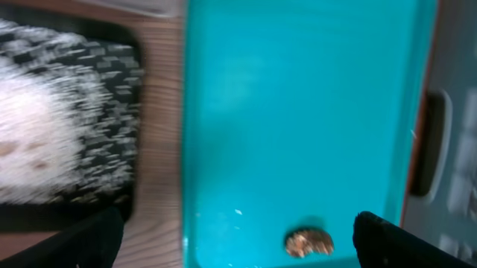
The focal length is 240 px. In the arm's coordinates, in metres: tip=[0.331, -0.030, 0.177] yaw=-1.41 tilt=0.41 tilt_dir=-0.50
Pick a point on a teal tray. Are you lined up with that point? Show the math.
Teal tray: at (305, 67)
Spot straight below the gripper: (197, 143)
Offset right in the image ≈ 0.129 m
Offset up in the image ≈ 0.088 m
Image right, in the arm's axes = (cos(yaw), sin(yaw)) = (cos(-1.41), sin(-1.41)) = (0.160, -0.987)
Image up, in the arm's axes = (-sin(yaw), cos(yaw)) = (0.987, 0.160)
Move = offset right × image right + offset up × image up = 0.129 × (0.160, -0.987) + 0.088 × (0.987, 0.160) = (0.107, -0.113) m
Target = tip + move = (0.331, -0.030) + (0.107, -0.113) = (0.438, -0.143) m
Length of the move = √(0.107² + (-0.113)²) = 0.156 m
Lined up (within 0.02 m)? 0.156 ≥ 0.02, so no
